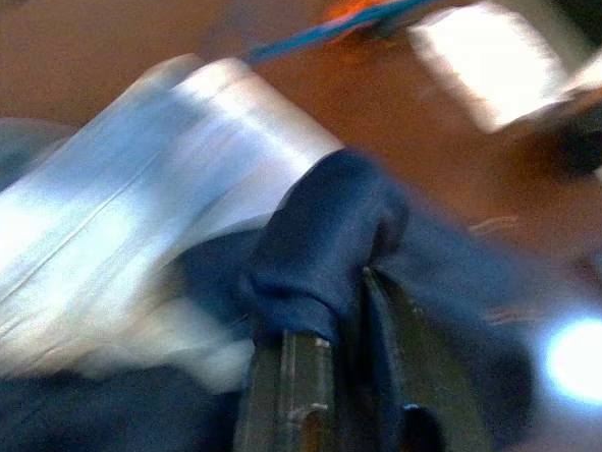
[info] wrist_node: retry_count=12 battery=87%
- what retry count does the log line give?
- the log line gives a retry count of 12.
- Camera-to-point at pixel 323,242 range?
- 3.4in
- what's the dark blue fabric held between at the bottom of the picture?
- it's held between the gripper's jaws.
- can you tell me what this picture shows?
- a blurry close-up of a gripper holding bunched dark blue fabric, with pale whitish-blue material beside it and a brown surface behind.
- How far back from the lens is point 446,90?
- 15.8in
- Point 271,278 and the point at pixel 323,242: distance?
- 0.6in
- If I drew a straight line from point 486,16 to point 405,352, how long would it be?
- 20.9in
